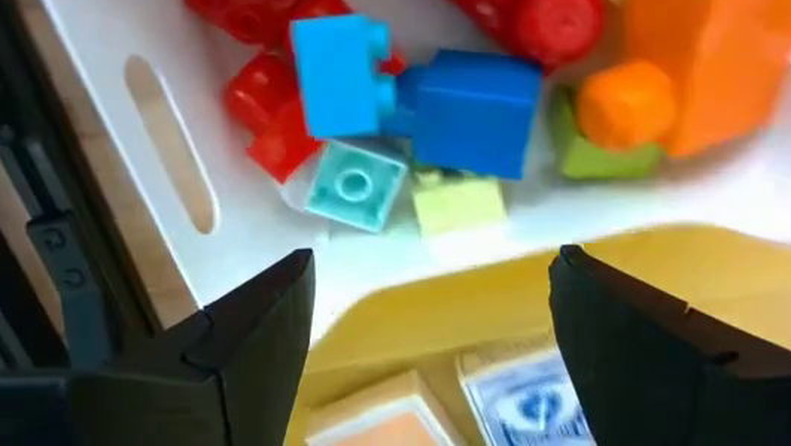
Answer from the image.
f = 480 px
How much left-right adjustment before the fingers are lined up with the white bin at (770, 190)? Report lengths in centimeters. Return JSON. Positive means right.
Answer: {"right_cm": 11.0}
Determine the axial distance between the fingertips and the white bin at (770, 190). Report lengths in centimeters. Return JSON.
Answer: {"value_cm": 4.4}
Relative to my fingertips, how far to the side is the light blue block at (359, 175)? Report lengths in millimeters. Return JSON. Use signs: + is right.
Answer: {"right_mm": -20}
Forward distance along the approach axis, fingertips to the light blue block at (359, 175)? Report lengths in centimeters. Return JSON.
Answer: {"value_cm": 7.9}
